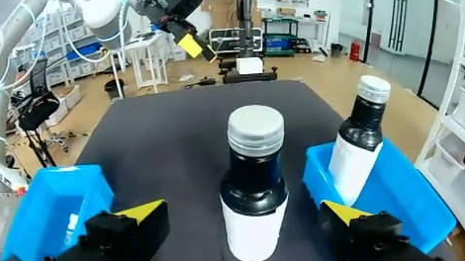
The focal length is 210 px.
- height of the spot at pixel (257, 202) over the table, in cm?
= 13.1
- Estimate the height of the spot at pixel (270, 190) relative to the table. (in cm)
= 13.7
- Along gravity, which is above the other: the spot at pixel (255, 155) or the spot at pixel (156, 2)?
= spot at pixel (156, 2)
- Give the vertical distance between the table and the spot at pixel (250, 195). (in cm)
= 13.7
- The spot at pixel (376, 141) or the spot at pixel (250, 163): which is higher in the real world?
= spot at pixel (250, 163)
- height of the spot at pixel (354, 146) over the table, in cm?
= 12.4
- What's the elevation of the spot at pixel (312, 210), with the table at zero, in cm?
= 0.0
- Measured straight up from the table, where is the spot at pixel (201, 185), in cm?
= 0.0
